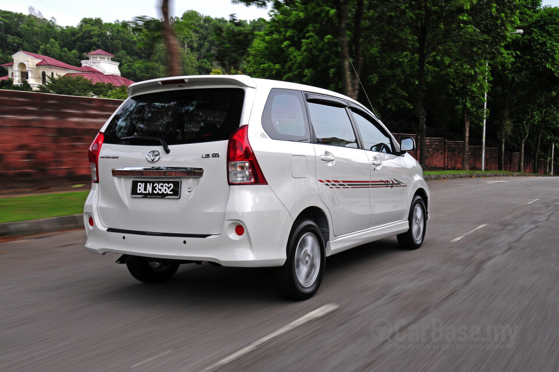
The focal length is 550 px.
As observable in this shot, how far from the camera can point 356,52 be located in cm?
2120

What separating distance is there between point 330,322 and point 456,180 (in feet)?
70.2

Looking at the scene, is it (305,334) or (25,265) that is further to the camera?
(25,265)

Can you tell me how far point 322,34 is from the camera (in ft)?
98.5

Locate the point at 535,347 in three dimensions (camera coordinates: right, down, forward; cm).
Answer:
(170, 107, 363)

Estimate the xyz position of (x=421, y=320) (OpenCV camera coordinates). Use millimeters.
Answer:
(1078, 1025, 4164)

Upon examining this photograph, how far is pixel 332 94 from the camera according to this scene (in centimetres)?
563

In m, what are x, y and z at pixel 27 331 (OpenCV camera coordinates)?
(-1.81, 1.05, 3.95)

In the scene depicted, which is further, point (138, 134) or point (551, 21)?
point (551, 21)

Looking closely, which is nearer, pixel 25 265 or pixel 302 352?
pixel 302 352

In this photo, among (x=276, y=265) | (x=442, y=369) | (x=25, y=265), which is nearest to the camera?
(x=442, y=369)

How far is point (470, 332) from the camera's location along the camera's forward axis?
393cm

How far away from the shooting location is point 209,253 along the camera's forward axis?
165 inches

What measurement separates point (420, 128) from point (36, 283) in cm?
2298

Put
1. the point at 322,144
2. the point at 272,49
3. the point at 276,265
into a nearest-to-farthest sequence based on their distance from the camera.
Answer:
the point at 276,265 → the point at 322,144 → the point at 272,49

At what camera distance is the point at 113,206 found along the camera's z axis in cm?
465

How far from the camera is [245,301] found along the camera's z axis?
15.4ft

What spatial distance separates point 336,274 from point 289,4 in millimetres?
14413

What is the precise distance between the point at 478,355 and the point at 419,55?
79.0 feet

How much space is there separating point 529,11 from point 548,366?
40.1 meters

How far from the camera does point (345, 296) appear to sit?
4.84m

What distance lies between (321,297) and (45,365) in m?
2.34

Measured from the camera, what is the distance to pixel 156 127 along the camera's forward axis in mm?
4586
